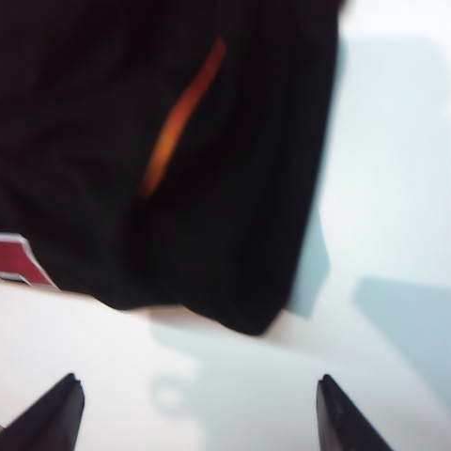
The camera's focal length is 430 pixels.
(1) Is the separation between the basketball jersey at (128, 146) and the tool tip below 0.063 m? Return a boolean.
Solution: false
